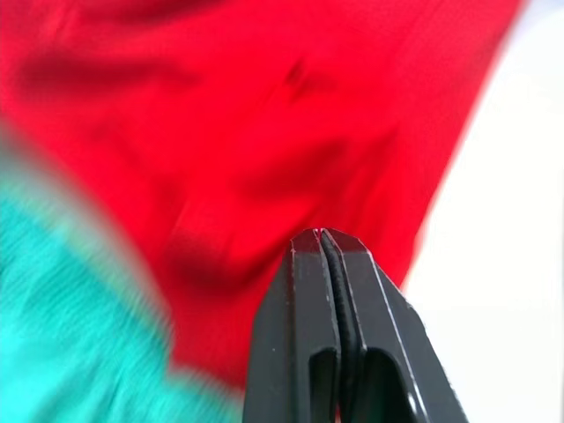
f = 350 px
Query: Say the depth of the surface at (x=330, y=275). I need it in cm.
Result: Roughly 7.1 centimetres.
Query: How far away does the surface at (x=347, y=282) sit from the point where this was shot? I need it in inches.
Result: Roughly 2.7 inches.
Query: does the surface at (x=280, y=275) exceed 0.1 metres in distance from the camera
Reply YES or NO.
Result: NO.
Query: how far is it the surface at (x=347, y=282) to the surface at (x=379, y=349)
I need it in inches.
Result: Roughly 0.6 inches.
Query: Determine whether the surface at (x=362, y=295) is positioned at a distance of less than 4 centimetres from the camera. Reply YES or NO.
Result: NO.
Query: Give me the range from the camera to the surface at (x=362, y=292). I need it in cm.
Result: Roughly 6.6 centimetres.
